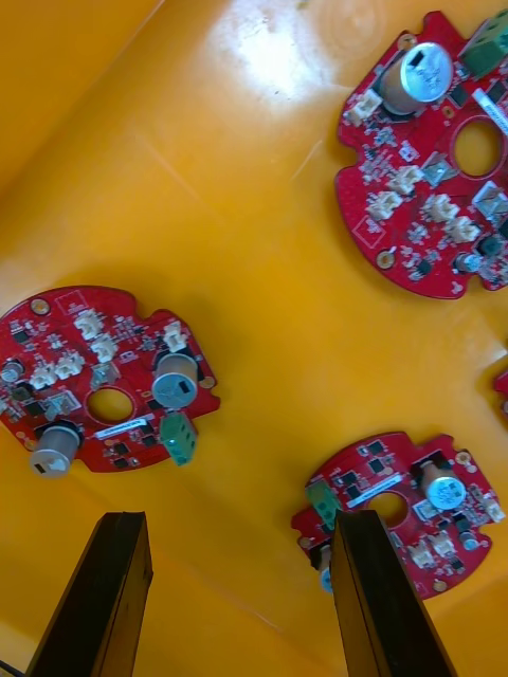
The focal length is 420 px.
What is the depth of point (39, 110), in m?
0.13
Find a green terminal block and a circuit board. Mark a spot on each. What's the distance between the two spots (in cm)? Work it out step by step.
Green terminal block: at (179, 436), depth ≈ 17.0 cm
Circuit board: at (407, 201), depth ≈ 14.3 cm
Gap in the image plane ≈ 12.1 cm
Depth gap = 17.0 - 14.3 = 2.7 cm
Distance = √(gap in the image plane² + depth gap²) = √(12.1² + 2.7²) = 12.4 cm
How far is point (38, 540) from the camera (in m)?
0.16
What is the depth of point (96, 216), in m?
0.16
